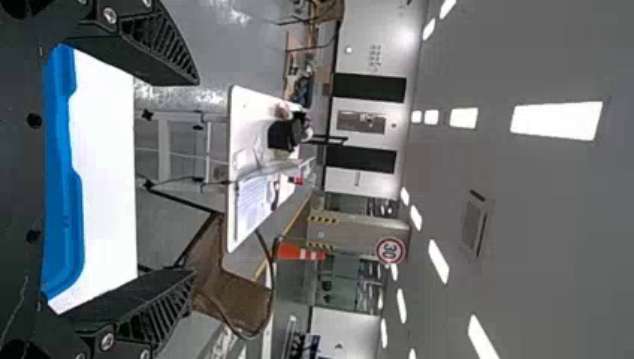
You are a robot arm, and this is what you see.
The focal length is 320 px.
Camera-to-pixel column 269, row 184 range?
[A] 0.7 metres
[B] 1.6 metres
B
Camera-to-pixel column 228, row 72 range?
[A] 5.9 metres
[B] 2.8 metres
B
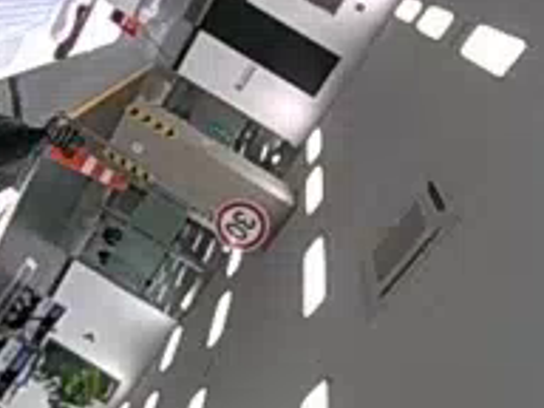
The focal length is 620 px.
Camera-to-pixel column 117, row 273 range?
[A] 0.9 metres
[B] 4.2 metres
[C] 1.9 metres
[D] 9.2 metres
D
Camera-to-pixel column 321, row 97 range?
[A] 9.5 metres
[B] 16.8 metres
A
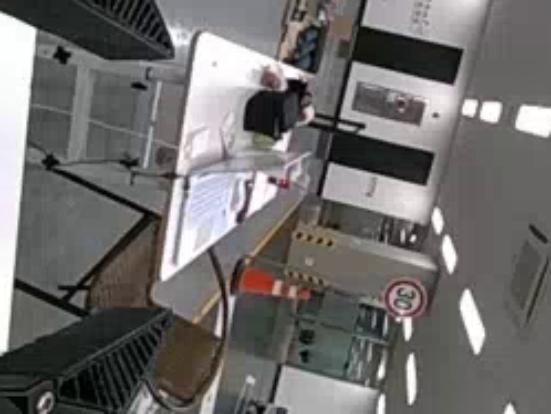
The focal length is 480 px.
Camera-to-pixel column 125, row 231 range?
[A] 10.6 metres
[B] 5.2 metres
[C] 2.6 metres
C
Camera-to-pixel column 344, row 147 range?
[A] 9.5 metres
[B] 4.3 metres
A
